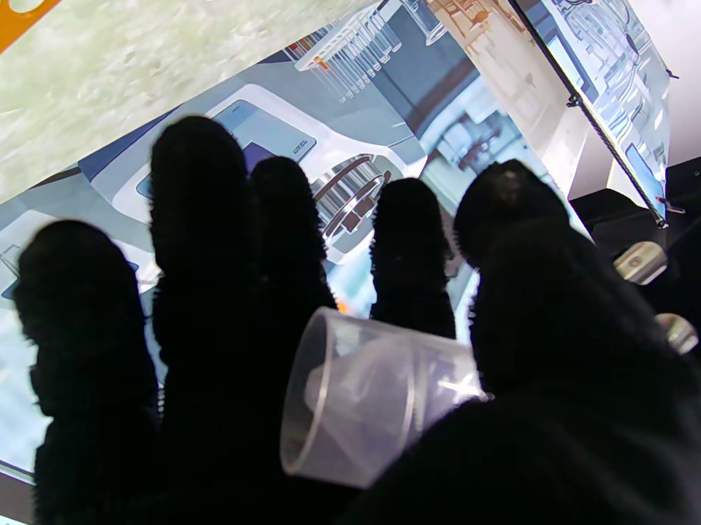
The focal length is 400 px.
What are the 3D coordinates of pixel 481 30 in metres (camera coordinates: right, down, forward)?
(0.759, -1.363, 2.439)

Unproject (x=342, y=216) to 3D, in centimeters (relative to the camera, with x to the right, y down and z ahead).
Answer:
(-1.8, -9.2, 81.1)

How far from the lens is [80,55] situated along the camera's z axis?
273 millimetres

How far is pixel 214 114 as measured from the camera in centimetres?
71.0

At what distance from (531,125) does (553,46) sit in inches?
38.51

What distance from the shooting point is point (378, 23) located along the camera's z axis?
3.672 feet

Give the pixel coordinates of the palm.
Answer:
(254, 494)

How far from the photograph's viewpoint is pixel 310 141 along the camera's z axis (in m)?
0.840

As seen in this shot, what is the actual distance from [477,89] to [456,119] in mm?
99

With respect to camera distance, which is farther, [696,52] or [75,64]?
[696,52]

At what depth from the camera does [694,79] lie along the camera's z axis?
306.5cm

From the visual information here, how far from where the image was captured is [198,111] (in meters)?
0.694

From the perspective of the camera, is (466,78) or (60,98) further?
(466,78)

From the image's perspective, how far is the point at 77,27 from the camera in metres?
0.248

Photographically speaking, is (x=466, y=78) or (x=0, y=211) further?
(x=466, y=78)

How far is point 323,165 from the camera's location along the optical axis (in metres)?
0.831

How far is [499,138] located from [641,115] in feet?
3.591

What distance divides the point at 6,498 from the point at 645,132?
7.671 ft
